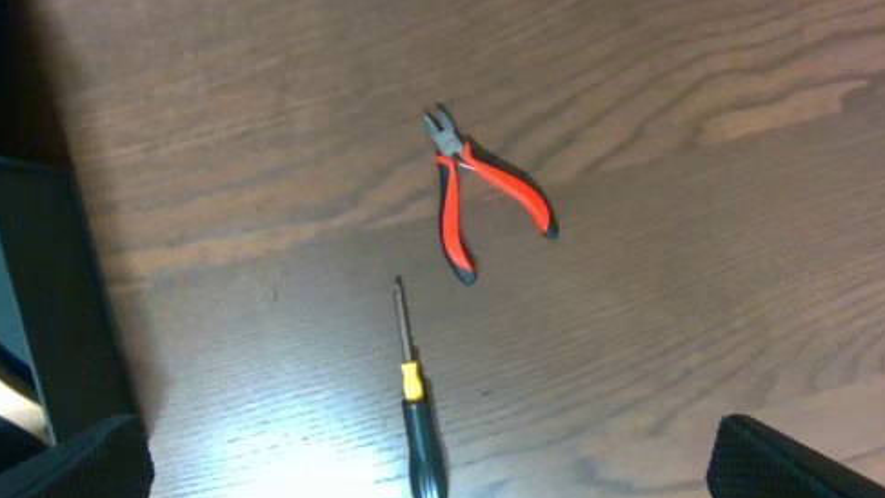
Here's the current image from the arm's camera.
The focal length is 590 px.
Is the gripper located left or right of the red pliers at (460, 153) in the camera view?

left

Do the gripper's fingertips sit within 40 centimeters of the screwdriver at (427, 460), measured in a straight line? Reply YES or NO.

YES

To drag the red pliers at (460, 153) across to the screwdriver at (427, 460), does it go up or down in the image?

down

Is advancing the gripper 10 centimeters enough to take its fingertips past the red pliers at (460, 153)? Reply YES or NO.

NO

